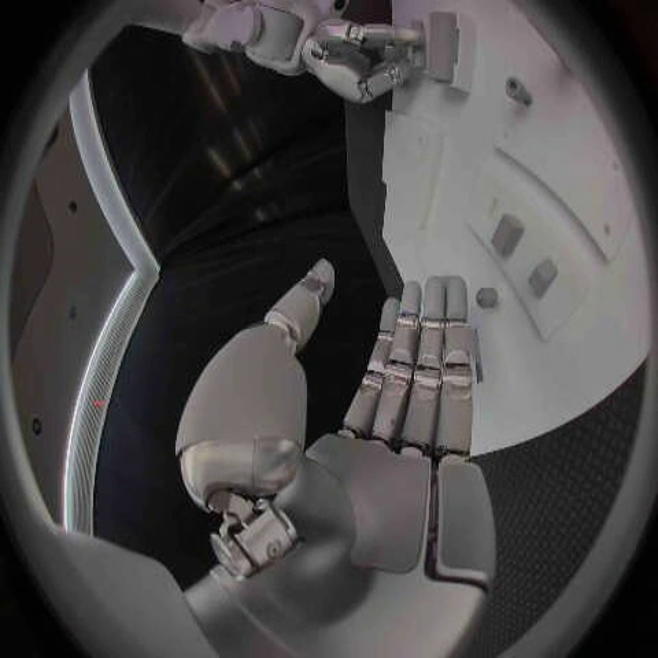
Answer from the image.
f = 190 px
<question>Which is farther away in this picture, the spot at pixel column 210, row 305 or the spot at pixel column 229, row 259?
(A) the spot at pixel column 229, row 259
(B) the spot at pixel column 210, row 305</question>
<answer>A</answer>
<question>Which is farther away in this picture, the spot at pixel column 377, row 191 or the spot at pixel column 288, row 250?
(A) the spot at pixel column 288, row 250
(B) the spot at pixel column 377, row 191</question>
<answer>A</answer>
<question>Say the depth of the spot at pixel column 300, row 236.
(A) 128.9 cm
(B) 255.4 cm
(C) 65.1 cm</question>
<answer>A</answer>
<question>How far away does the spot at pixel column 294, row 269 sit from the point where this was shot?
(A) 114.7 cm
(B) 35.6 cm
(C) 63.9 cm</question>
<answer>A</answer>
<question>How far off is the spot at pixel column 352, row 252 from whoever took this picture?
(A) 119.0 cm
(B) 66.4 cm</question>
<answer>A</answer>
